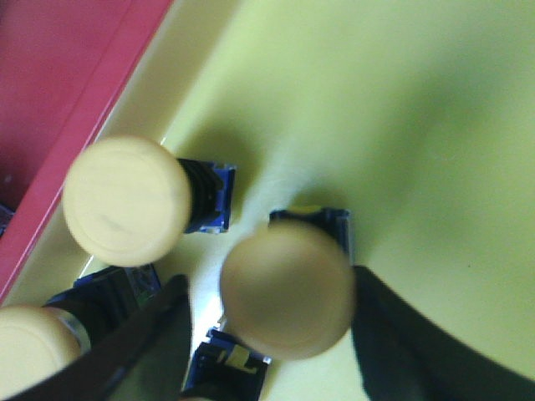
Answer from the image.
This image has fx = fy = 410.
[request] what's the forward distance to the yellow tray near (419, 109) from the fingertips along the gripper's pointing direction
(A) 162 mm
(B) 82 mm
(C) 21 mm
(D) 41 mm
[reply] (B) 82 mm
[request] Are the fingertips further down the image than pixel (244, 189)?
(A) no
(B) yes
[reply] (B) yes
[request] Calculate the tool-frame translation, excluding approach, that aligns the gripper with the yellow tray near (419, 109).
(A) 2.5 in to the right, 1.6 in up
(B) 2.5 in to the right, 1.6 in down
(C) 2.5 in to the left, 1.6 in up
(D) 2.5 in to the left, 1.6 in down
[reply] (A) 2.5 in to the right, 1.6 in up
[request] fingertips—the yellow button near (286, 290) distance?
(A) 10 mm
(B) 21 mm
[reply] (A) 10 mm
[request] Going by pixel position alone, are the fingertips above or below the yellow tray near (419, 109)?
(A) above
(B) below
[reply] (B) below
